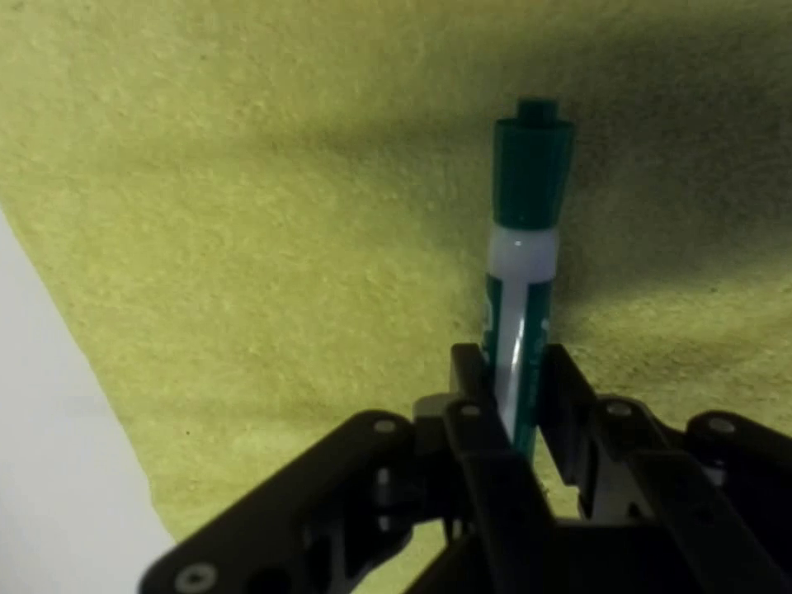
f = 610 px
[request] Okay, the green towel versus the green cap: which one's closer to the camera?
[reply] green cap
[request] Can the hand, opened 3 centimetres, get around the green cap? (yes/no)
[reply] yes
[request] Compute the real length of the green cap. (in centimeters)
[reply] 3
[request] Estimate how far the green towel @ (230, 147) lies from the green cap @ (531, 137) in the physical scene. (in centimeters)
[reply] 9
